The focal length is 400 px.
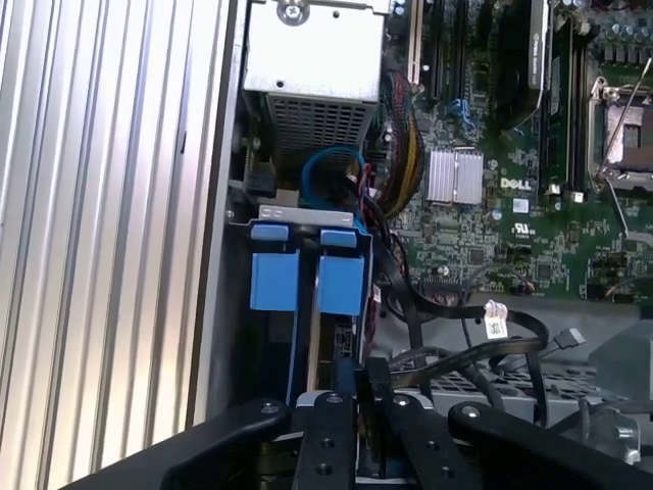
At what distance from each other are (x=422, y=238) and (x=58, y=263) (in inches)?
11.87

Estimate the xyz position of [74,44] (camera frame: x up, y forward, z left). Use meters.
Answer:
(0.178, 0.345, 0.219)

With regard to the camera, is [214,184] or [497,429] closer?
[497,429]

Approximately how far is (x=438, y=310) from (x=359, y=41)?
8.26 inches

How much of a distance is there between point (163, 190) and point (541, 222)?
1.044 ft

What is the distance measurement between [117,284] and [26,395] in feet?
0.374

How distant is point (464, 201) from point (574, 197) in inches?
3.37

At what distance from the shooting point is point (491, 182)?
1.089 feet

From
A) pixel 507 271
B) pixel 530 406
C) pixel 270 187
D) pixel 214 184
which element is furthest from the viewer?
pixel 507 271

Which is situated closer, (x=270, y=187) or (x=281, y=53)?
(x=281, y=53)

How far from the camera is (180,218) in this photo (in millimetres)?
342

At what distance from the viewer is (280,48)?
0.604ft

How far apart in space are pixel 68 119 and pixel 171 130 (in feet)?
0.284

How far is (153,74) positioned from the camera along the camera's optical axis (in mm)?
350

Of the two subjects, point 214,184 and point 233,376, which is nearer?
point 214,184

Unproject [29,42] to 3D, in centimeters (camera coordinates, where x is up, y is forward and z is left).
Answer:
(17.8, 34.2, 25.6)

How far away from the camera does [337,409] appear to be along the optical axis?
0.111 m

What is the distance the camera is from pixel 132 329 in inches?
13.10

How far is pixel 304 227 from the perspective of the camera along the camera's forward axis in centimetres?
19.1

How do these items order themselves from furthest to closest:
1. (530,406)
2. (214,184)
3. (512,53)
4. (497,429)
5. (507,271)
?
(507,271) → (512,53) → (530,406) → (214,184) → (497,429)

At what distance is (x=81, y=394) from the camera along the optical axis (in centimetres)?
32.7

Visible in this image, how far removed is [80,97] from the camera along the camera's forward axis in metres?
0.342

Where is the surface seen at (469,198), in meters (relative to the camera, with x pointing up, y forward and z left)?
(0.041, 0.324, -0.115)
